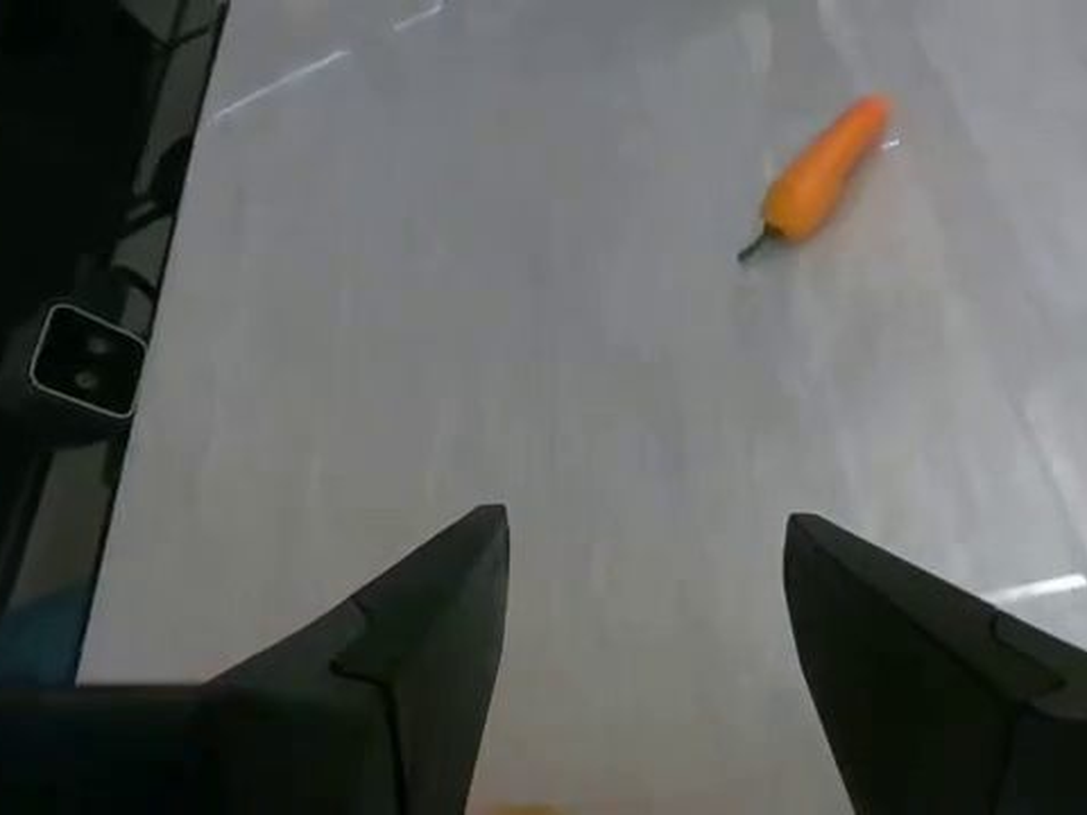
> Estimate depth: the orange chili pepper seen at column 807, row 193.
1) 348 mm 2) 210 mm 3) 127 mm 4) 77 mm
2
